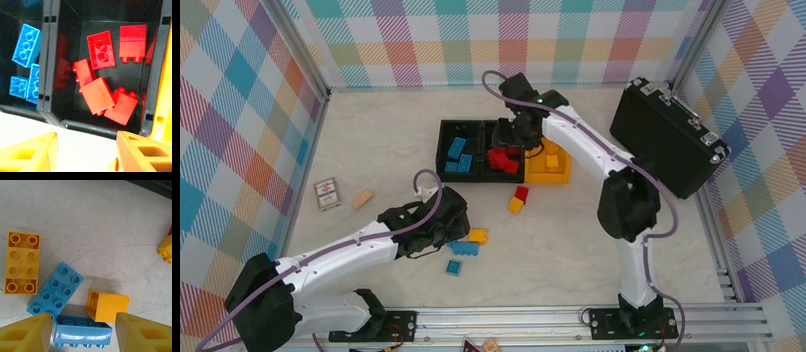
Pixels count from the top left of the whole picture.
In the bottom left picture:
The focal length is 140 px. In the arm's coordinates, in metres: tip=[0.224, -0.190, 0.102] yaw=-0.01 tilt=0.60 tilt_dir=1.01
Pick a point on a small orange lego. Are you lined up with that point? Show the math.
Small orange lego: at (108, 305)
Where the gripper would land if lowered vertically: (63, 302)
Offset right in the picture: about 0.048 m
Offset up in the picture: about -0.006 m
Picture right, in the arm's axes = (cos(yaw), sin(yaw)) = (cos(-0.01), sin(-0.01)) = (1.000, -0.010)
Picture up, in the arm's axes = (-sin(yaw), cos(yaw)) = (0.010, 1.000)
Move = offset right * picture right + offset up * picture up = 0.048 * (1.000, -0.010) + (-0.006) * (0.010, 1.000) = (0.048, -0.006) m
Target = tip + move = (0.224, -0.190) + (0.048, -0.006) = (0.272, -0.196) m
Length of the move = sqrt(0.048^2 + (-0.006)^2) = 0.048 m
Lined up (within 0.02 m)? 0.048 >= 0.02, so no
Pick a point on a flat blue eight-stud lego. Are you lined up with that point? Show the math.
Flat blue eight-stud lego: at (55, 288)
Where the gripper would land if lowered vertically: (63, 302)
Offset right in the picture: about -0.007 m
Offset up in the picture: about 0.015 m
Picture right, in the arm's axes = (cos(yaw), sin(yaw)) = (cos(-0.01), sin(-0.01)) = (1.000, -0.010)
Picture up, in the arm's axes = (-sin(yaw), cos(yaw)) = (0.010, 1.000)
Move = offset right * picture right + offset up * picture up = -0.007 * (1.000, -0.010) + 0.015 * (0.010, 1.000) = (-0.007, 0.015) m
Target = tip + move = (0.224, -0.190) + (-0.007, 0.015) = (0.217, -0.175) m
Length of the move = sqrt((-0.007)^2 + 0.015^2) = 0.017 m
Lined up (within 0.02 m)? 0.017 < 0.02, so yes
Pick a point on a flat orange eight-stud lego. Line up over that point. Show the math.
Flat orange eight-stud lego: at (22, 263)
Where the gripper would land if lowered vertically: (63, 302)
Offset right in the picture: about -0.041 m
Offset up in the picture: about 0.042 m
Picture right, in the arm's axes = (cos(yaw), sin(yaw)) = (cos(-0.01), sin(-0.01)) = (1.000, -0.010)
Picture up, in the arm's axes = (-sin(yaw), cos(yaw)) = (0.010, 1.000)
Move = offset right * picture right + offset up * picture up = -0.041 * (1.000, -0.010) + 0.042 * (0.010, 1.000) = (-0.041, 0.042) m
Target = tip + move = (0.224, -0.190) + (-0.041, 0.042) = (0.183, -0.148) m
Length of the move = sqrt((-0.041)^2 + 0.042^2) = 0.059 m
Lined up before moving (within 0.02 m)? 0.059 >= 0.02, so no
